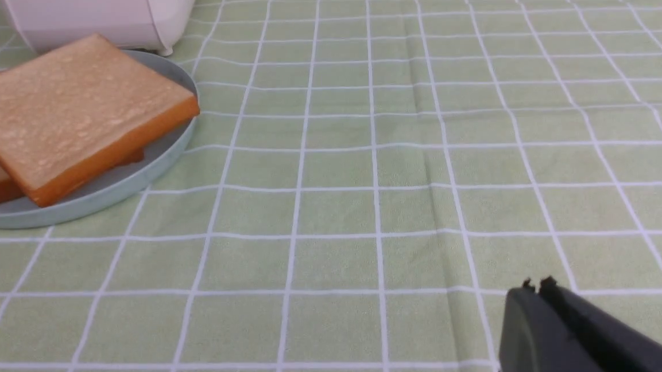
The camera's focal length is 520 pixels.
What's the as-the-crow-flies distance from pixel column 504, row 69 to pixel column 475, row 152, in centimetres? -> Straight line: 11.2 centimetres.
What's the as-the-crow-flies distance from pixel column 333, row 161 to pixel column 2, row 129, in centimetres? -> Straight line: 20.1 centimetres.
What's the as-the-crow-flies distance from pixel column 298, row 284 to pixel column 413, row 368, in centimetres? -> Straight line: 7.3 centimetres.
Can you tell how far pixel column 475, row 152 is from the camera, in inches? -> Roughly 13.4 inches.
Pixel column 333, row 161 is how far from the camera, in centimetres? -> The camera is 34.2 centimetres from pixel column 333, row 161.
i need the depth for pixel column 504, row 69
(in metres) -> About 0.417 metres from the camera.
